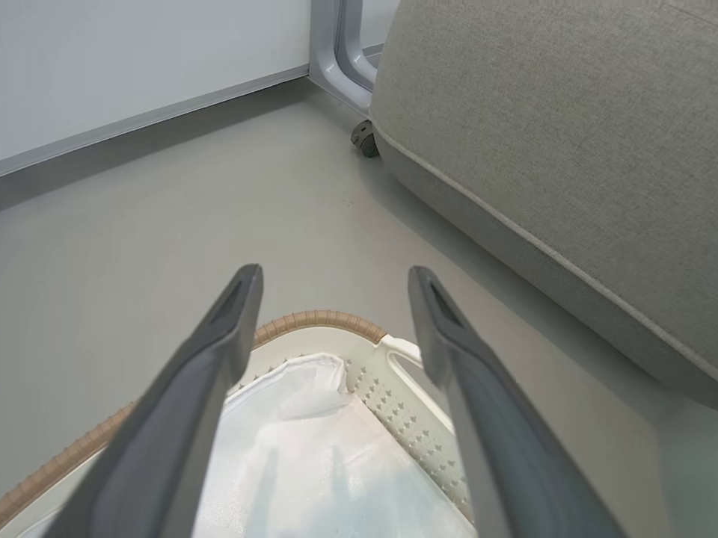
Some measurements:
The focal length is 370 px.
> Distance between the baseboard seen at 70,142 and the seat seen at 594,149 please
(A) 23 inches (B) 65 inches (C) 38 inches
A
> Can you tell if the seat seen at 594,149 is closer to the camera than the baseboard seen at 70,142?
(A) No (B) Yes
B
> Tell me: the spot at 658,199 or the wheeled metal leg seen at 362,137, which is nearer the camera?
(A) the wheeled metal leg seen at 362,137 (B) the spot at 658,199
B
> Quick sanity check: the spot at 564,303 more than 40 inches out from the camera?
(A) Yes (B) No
B
